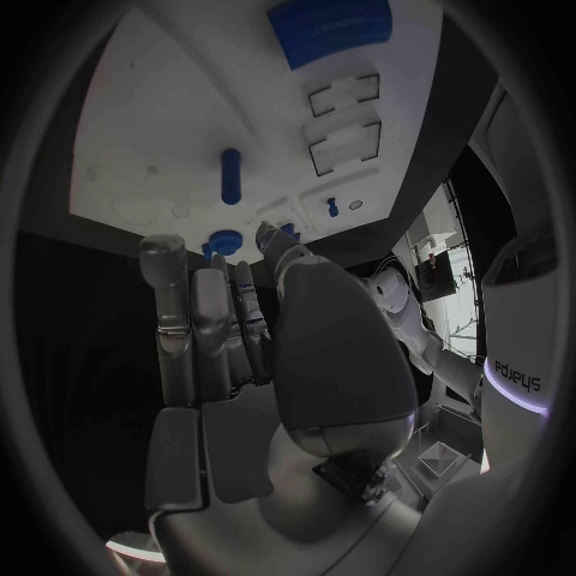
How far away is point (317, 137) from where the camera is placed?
0.110 meters

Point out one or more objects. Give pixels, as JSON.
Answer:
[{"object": "board", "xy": [156, 133]}]

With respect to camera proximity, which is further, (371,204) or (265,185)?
(371,204)

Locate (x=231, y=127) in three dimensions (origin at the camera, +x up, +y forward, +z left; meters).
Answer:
(0.095, 0.094, 0.039)

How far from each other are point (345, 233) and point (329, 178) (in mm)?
187

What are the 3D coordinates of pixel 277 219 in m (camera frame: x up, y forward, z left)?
(0.086, 0.243, 0.010)

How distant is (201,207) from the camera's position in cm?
17.0

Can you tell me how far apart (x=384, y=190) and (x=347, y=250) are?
0.259m

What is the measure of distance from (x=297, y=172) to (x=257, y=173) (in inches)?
1.87

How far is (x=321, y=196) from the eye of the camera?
0.205m

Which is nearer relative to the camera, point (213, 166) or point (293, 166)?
point (213, 166)

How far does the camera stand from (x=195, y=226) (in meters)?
0.207

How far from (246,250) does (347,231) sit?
22.3 cm

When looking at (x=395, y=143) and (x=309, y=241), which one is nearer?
(x=395, y=143)

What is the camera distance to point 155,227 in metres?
0.177

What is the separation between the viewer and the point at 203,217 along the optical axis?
0.640ft

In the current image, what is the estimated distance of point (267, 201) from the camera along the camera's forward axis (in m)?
0.201

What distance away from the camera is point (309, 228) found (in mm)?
293
